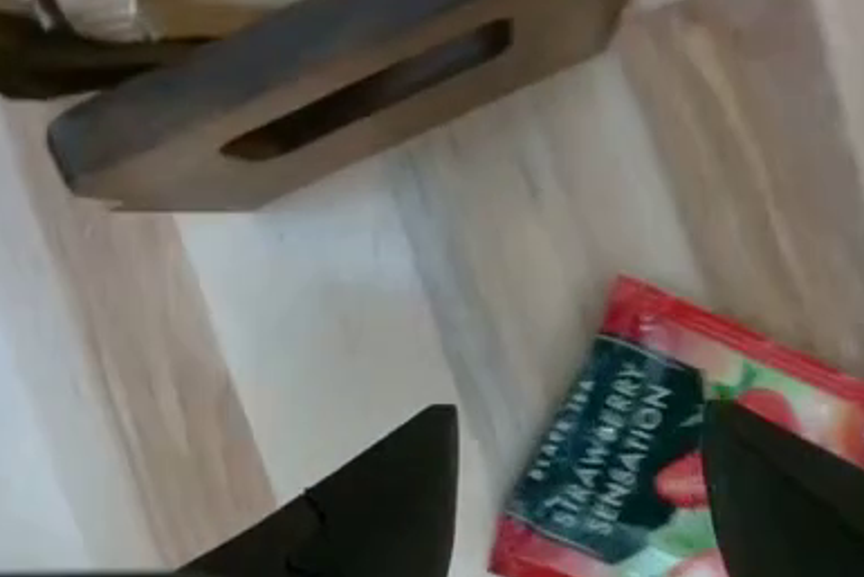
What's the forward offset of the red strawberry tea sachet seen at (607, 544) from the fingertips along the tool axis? Projected onto the approach axis, the distance from the fingertips to the red strawberry tea sachet seen at (607, 544) comes to 2.4 centimeters.
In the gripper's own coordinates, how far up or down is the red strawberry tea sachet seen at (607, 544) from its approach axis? The up/down offset of the red strawberry tea sachet seen at (607, 544) from the tool axis, in gripper coordinates, is 3.7 centimeters down.
